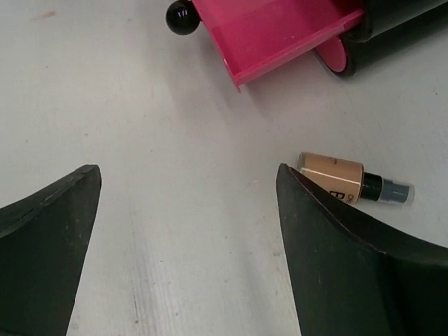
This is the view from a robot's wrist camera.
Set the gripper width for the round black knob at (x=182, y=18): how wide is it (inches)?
1 in

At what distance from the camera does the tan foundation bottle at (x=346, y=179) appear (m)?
0.32 m

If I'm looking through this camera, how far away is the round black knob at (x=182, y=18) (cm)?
34 cm

